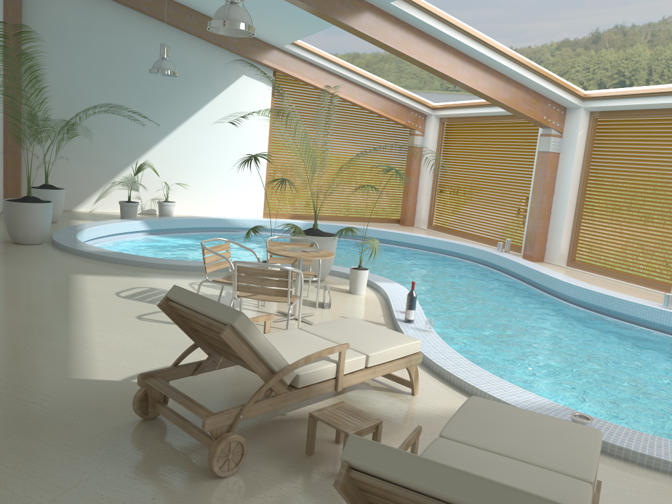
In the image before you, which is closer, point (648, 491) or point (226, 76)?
point (648, 491)

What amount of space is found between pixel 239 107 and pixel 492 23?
10385 mm

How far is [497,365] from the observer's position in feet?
19.8

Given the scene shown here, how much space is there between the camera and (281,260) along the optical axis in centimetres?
683

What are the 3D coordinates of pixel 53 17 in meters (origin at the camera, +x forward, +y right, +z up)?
(12.10, -5.87, 4.88)

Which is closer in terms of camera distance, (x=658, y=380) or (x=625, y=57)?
(x=658, y=380)

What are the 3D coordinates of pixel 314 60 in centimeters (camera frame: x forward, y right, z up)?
(1390, -51, 457)

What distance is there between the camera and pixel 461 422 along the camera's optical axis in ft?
9.72

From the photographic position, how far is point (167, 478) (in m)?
3.00

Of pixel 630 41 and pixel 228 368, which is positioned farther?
pixel 630 41

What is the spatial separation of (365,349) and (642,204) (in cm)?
835

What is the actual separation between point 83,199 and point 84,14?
155 inches

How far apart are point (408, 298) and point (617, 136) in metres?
7.08

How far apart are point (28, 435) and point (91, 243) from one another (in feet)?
26.0

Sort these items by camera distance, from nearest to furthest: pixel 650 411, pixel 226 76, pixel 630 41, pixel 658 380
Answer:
pixel 650 411 < pixel 658 380 < pixel 226 76 < pixel 630 41

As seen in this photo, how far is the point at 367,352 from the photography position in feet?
12.9

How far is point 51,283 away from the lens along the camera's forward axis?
21.7 feet

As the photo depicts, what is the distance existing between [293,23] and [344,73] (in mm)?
2860

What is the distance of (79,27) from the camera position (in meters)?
12.3

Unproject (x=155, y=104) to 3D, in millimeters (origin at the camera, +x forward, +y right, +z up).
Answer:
(13209, -4104, 3359)

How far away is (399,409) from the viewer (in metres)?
4.11

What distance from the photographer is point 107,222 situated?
11.2 metres

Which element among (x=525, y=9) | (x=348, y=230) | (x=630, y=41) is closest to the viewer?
(x=348, y=230)
